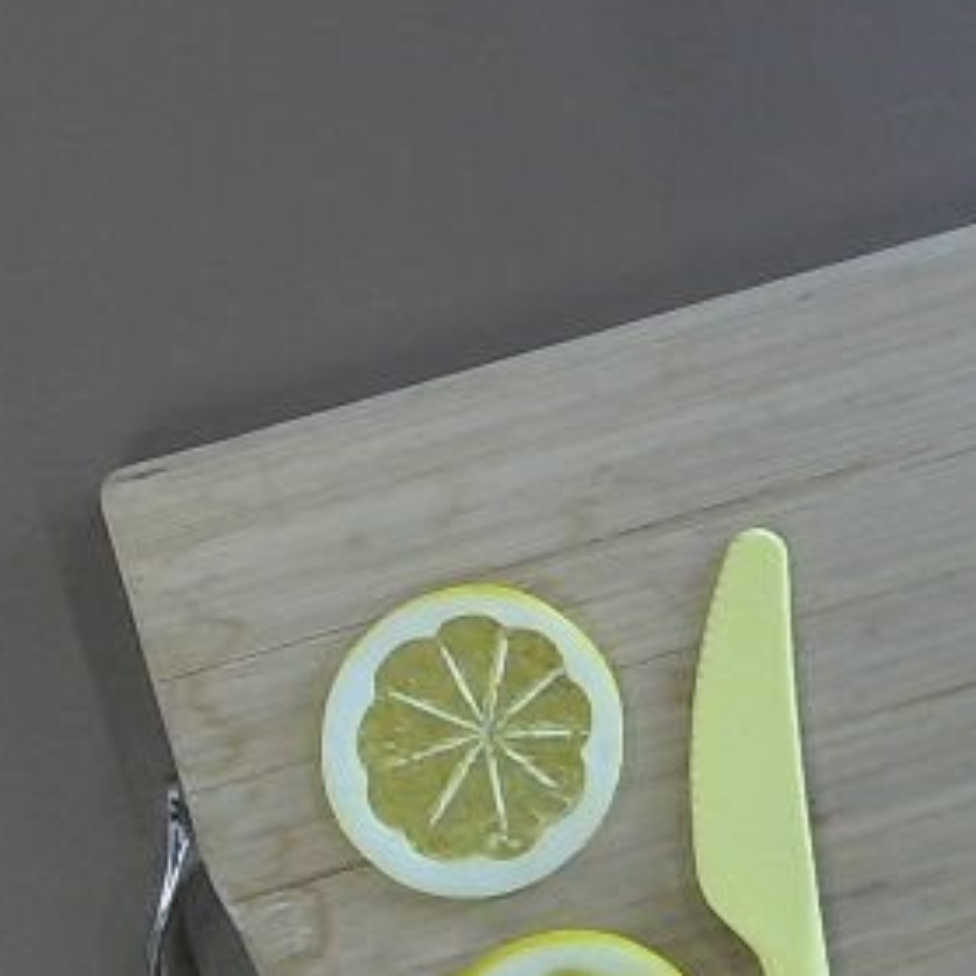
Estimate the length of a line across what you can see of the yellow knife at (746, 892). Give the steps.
True span ≈ 2.1 cm
Endpoints: (704, 898), (814, 883)
Apparent span = √((814 - 704)² + (898 - 883)²) = 111 px
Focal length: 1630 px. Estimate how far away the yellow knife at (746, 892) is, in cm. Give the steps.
Depth = focal length · true span / apparent span = 1630 · 2.1 / 111 = 30.8 cm
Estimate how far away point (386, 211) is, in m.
0.33
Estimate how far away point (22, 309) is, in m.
0.32
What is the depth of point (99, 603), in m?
0.32
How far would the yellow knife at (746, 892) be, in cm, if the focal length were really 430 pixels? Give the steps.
Depth = focal length · true span / apparent span = 430 · 2.1 / 111 = 8.1 cm
